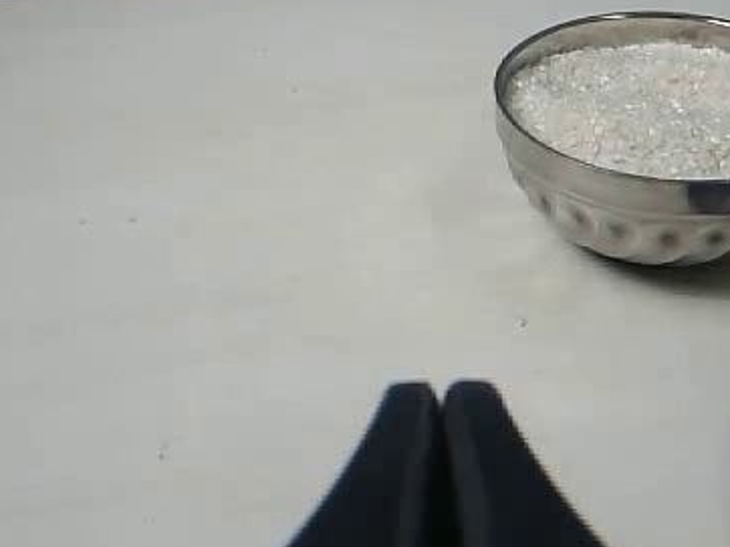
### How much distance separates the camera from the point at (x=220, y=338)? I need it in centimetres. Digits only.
38.3

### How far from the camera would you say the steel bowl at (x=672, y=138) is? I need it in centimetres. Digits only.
36.4

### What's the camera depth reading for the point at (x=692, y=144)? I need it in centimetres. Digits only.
36.2

